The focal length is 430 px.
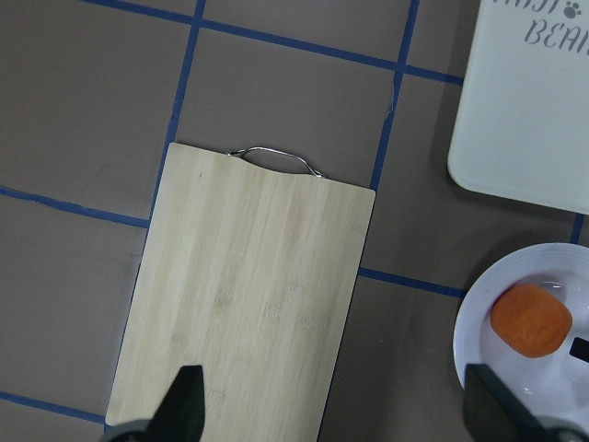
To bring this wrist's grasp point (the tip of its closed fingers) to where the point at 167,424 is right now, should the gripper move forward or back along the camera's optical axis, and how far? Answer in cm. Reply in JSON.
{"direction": "back", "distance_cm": 4.8}

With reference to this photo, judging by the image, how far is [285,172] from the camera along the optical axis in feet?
1.63

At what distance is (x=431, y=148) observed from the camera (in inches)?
19.51

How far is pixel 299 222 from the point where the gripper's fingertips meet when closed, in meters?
0.34

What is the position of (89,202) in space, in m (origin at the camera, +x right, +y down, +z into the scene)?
(-0.242, -0.024, 0.498)

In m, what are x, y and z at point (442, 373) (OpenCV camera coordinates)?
(0.170, 0.177, 0.501)

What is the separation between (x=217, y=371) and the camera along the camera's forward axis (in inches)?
19.36

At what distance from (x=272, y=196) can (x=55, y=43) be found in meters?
0.31

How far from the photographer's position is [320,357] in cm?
49.3

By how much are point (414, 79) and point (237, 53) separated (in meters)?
0.21

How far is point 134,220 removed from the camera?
498 mm

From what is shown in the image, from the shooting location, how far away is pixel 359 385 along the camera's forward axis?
501 mm

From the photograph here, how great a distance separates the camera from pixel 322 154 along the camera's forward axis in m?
0.50

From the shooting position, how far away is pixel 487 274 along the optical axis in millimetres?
465

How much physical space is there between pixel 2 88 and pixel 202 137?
0.24 metres

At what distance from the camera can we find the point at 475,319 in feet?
1.54

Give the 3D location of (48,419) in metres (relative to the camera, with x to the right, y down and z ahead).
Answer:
(-0.294, 0.233, 0.503)

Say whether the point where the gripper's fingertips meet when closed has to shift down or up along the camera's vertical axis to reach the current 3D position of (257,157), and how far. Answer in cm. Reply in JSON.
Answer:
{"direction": "up", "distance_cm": 13.3}

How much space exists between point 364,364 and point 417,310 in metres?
0.09

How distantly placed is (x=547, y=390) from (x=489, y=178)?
0.836 feet

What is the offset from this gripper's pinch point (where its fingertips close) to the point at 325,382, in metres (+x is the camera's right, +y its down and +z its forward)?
(0.020, 0.128, 0.334)

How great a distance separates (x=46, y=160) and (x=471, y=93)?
0.50 metres
